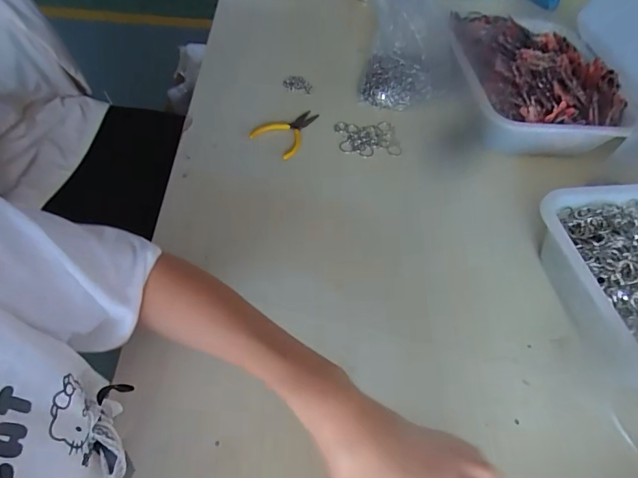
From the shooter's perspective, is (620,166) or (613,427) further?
(620,166)

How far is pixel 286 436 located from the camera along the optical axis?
0.351 meters

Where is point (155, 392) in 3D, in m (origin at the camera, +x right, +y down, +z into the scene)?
(-0.150, 0.140, 0.343)

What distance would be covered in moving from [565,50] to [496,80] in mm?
177

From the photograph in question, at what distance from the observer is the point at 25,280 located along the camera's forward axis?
0.229 m

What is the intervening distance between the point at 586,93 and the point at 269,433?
63.5 cm

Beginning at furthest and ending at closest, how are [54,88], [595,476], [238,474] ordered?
1. [54,88]
2. [595,476]
3. [238,474]

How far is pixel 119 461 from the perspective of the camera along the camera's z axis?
25.3cm

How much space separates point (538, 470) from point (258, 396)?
27.3 cm

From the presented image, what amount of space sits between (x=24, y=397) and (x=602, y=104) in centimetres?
77.2

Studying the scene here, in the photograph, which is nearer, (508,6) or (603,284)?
(603,284)

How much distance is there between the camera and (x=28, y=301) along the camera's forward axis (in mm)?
229

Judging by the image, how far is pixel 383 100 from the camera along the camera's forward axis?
0.651m

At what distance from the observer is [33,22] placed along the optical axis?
34.51 inches

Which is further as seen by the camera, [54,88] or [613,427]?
[54,88]

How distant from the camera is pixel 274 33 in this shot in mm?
868

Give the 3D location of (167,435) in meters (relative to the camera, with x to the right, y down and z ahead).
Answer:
(-0.138, 0.177, 0.340)

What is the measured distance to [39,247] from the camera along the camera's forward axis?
239 millimetres

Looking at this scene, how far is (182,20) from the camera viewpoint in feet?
5.592

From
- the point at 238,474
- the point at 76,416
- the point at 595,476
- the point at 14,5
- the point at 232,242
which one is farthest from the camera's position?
the point at 14,5

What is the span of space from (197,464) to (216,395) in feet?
0.195

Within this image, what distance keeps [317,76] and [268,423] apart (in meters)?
0.776

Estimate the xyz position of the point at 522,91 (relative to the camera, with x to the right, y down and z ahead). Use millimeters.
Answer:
(294, -216, 584)
